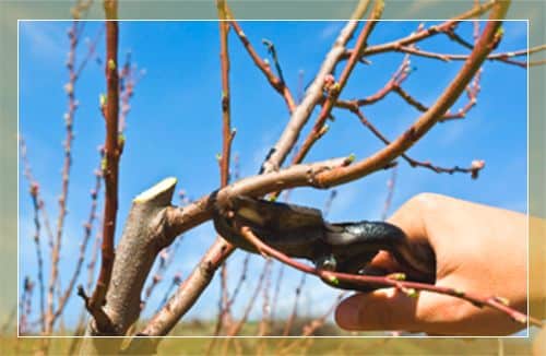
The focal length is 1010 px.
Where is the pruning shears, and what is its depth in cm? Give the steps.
Position in the image: (321, 238)
Edges: (214, 214), (432, 269)
Span in pixels = √((432 - 214)² + (269 - 214)²) = 225 px
Actual span ≈ 15.3 cm
Depth = focal length × actual span / span in pixels = 1010 × 15.3 / 225 = 68.7 cm
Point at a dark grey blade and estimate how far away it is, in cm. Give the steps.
Position in the image: (276, 215)
Edges: (234, 208), (323, 222)
Span in pixels = √((323 - 234)² + (222 - 208)²) = 90 px
Actual span ≈ 6.0 cm
Depth = focal length × actual span / span in pixels = 1010 × 6.0 / 90 = 67.3 cm
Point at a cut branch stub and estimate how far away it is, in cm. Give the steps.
Position in the image: (138, 252)
Edges: (116, 328), (164, 179)
Span in pixels = √((164 - 116)² + (328 - 179)²) = 157 px
Actual span ≈ 11.2 cm
Depth = focal length × actual span / span in pixels = 1010 × 11.2 / 157 = 72.1 cm
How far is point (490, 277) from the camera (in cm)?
69.5
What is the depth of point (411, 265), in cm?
72.3
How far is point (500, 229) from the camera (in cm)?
71.8
